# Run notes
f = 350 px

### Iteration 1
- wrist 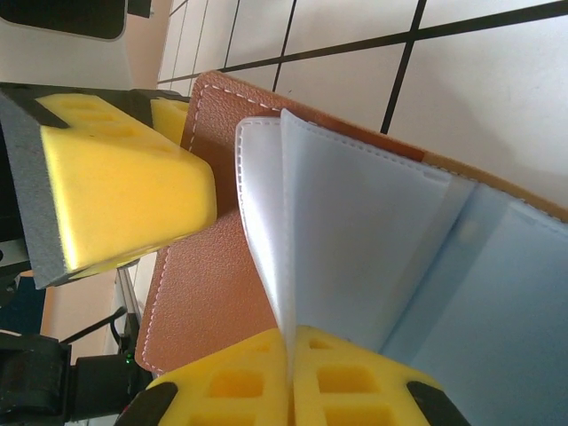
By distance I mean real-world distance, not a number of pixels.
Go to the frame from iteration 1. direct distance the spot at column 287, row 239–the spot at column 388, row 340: 4.2 cm

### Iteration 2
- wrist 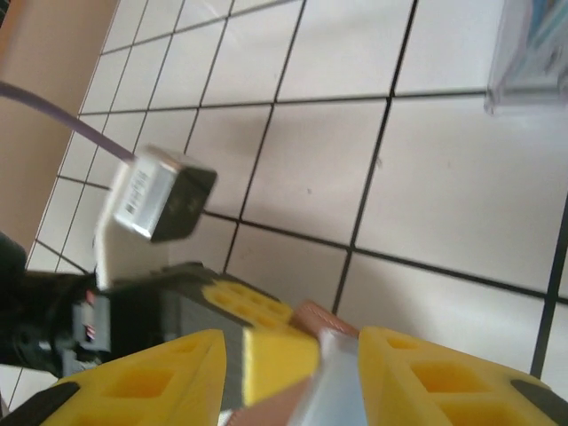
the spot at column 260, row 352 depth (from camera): 14.8 cm
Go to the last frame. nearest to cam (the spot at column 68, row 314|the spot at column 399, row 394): the spot at column 399, row 394
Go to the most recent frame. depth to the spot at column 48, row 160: 55.6 cm
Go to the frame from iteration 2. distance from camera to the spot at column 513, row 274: 16.2 cm
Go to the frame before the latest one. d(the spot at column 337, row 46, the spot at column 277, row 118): 9.5 cm
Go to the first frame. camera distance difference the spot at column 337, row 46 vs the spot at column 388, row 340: 6.4 cm
